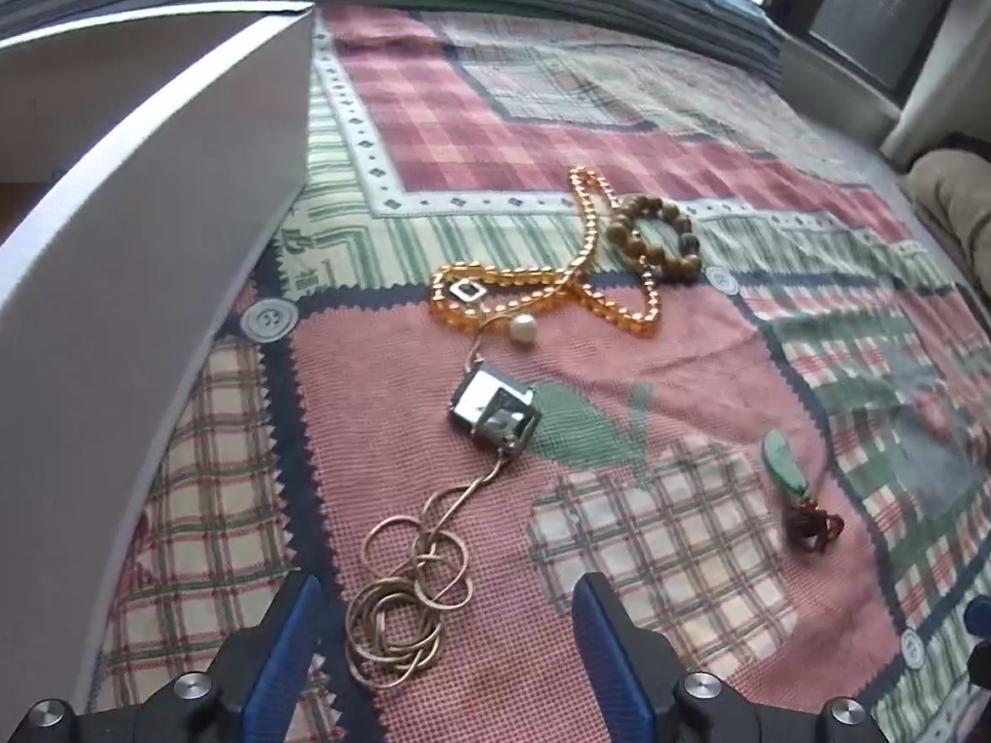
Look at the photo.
Prompt: If a tool must reach the pearl from the side facing the dark red knot, is that right or left, from the camera's view?
Response: Right

Prompt: In OpenGL-style texture coordinates with v = 0 at the bottom of the image, which has the smaller v, the square silver pendant or the dark red knot?
Response: The dark red knot

Prompt: Hit the dark red knot from its right side, as seen in the image: would it move toward the picture's middle?
Response: Yes

